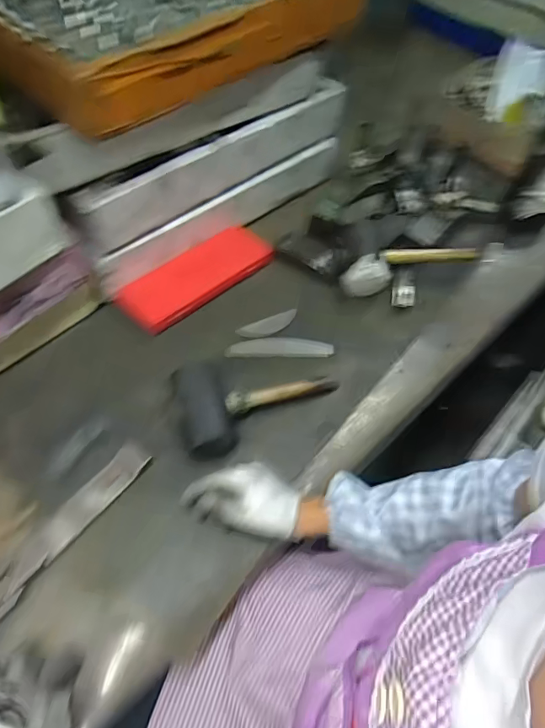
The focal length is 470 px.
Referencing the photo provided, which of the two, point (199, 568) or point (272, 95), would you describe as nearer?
point (199, 568)

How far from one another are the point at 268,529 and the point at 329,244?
21.57 inches

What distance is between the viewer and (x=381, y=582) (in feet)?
1.893

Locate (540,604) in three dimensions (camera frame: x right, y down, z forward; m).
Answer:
(0.138, 0.123, 0.244)

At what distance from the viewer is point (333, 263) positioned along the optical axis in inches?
31.57

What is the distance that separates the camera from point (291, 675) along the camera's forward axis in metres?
0.551

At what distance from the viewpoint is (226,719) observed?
20.97 inches

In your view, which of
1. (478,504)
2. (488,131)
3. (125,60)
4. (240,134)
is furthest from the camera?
(488,131)

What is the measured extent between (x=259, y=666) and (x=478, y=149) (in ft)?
3.467

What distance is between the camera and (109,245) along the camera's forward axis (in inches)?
27.78

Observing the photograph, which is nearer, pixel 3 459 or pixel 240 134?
pixel 3 459

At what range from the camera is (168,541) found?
1.865 feet

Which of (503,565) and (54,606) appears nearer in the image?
(503,565)

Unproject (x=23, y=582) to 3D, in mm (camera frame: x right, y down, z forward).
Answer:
(-271, 236, 522)

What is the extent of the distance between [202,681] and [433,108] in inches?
48.67

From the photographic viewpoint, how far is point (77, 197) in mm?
632

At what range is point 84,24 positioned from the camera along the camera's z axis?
1.938 feet

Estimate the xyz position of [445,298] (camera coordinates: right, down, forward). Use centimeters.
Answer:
(30.9, -11.8, 83.4)

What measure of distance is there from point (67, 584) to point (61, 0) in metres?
0.717

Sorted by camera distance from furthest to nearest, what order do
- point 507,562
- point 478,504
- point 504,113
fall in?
1. point 504,113
2. point 478,504
3. point 507,562

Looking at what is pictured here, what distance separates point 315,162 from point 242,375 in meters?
0.497

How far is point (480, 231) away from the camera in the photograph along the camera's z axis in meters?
0.975

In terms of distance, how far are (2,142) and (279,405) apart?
467 millimetres
